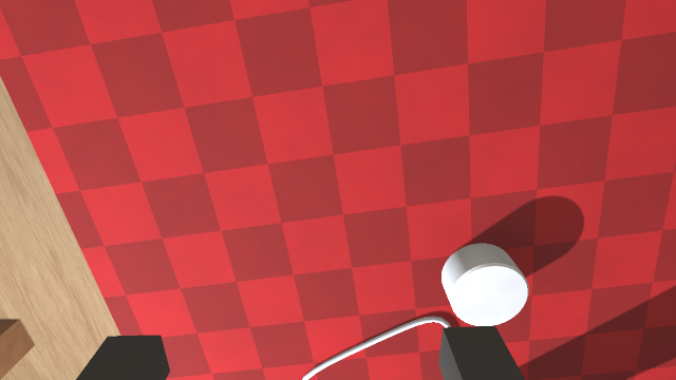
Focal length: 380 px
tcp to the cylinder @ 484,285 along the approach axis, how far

123 millimeters

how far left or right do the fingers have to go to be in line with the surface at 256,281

Left 50 millimeters

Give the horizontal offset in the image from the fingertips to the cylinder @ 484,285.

Right 111 millimeters

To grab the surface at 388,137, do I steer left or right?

Right

